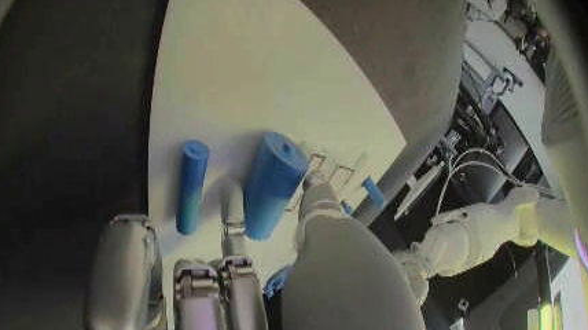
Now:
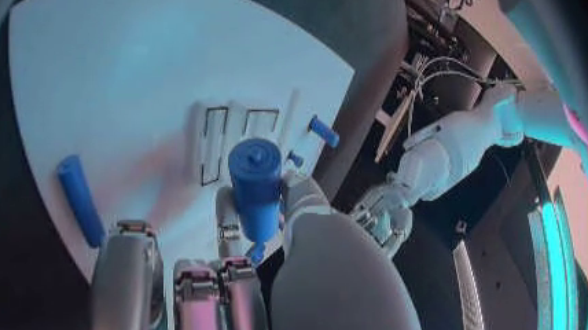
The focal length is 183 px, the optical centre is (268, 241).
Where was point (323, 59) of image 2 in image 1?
[390, 132]
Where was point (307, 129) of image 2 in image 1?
[361, 185]
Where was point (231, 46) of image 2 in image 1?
[342, 105]
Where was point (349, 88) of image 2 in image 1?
[398, 156]
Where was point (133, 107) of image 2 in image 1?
[263, 123]
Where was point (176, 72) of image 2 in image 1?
[302, 110]
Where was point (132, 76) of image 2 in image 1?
[273, 96]
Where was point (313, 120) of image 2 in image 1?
[368, 179]
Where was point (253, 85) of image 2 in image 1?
[342, 141]
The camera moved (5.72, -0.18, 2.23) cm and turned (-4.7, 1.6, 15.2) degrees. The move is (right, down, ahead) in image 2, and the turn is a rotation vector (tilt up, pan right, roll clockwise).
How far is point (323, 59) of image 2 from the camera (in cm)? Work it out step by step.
Match in image 1: (390, 132)
Lens distortion: too large to triangulate
Depth ≈ 17.5 cm
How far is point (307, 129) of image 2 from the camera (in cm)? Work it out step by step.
Match in image 1: (361, 185)
Lens distortion: too large to triangulate
Depth ≈ 23.8 cm
